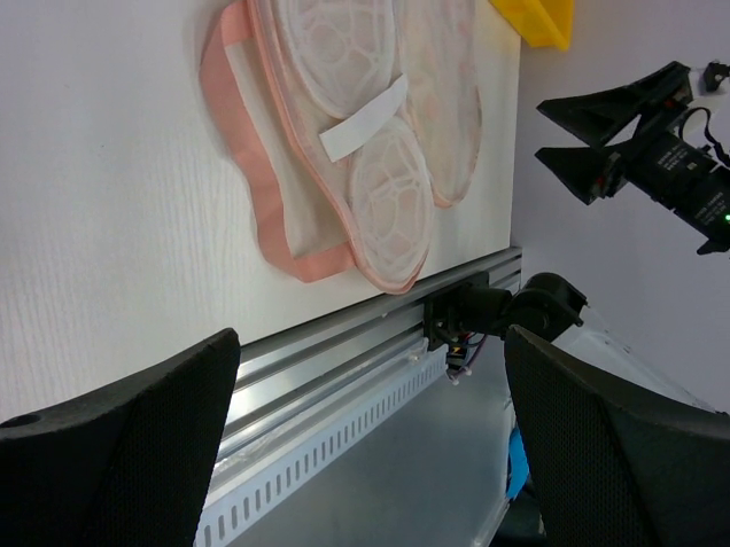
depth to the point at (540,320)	50.7 centimetres
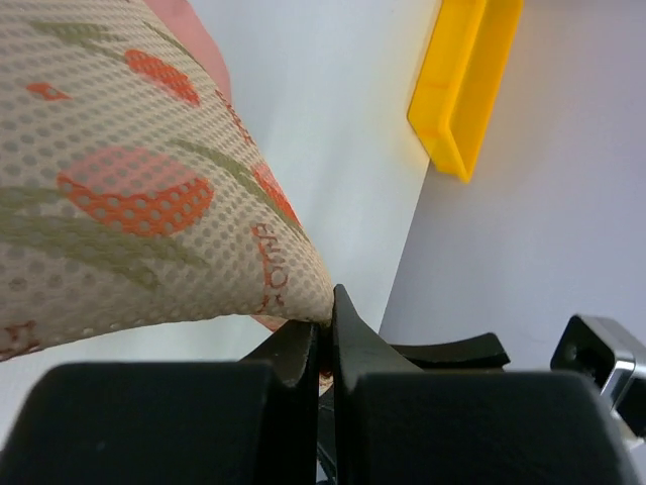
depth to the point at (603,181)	63.7 centimetres
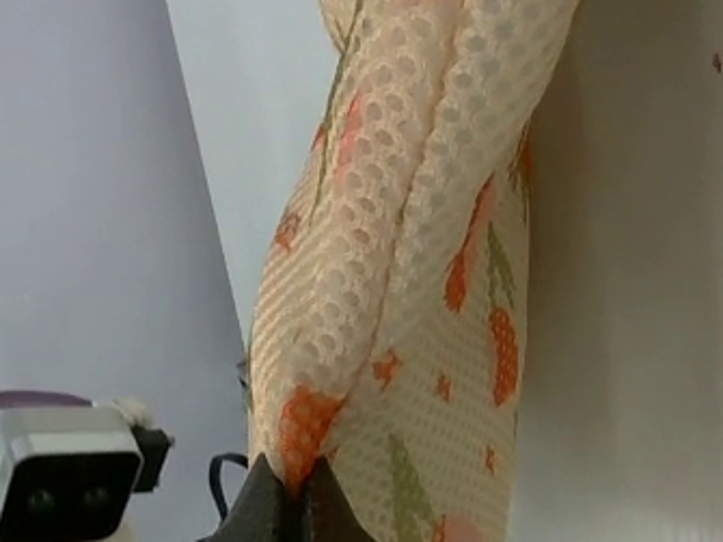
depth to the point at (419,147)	13.2 centimetres
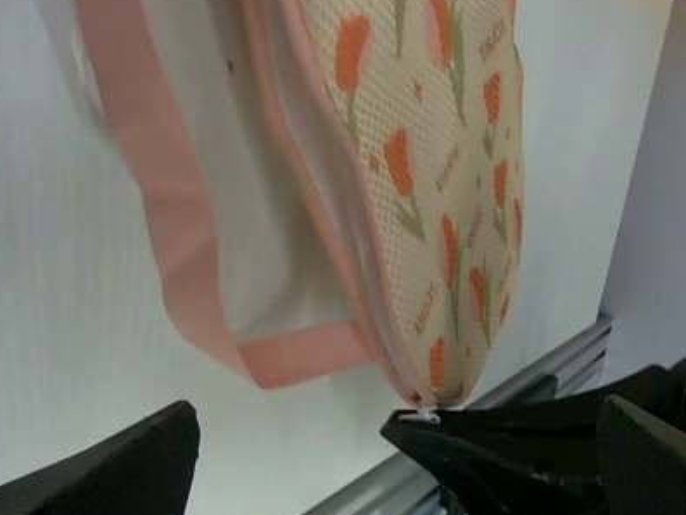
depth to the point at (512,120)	33.1 centimetres
